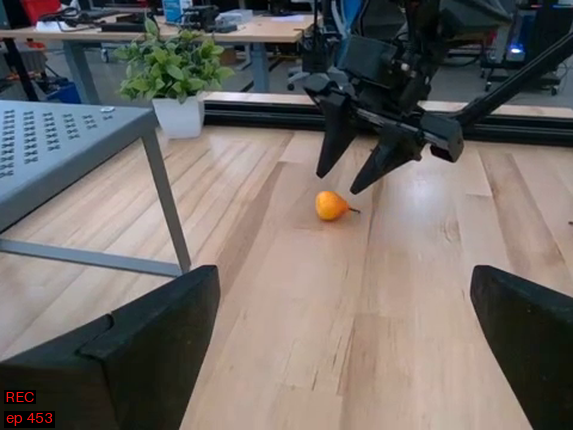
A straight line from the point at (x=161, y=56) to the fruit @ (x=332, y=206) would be 0.337 m long.
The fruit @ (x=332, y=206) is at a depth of 0.409 m.
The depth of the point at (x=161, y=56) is 0.550 m.
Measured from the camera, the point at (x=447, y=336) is 0.286 m away.
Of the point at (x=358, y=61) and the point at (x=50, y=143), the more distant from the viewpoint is the point at (x=358, y=61).
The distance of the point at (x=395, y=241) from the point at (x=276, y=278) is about 0.128 m.
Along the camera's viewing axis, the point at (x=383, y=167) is 0.386 m out.
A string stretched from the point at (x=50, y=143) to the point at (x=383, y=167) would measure 0.280 m.
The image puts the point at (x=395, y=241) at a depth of 0.385 m.
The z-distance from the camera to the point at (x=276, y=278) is 0.351 m.
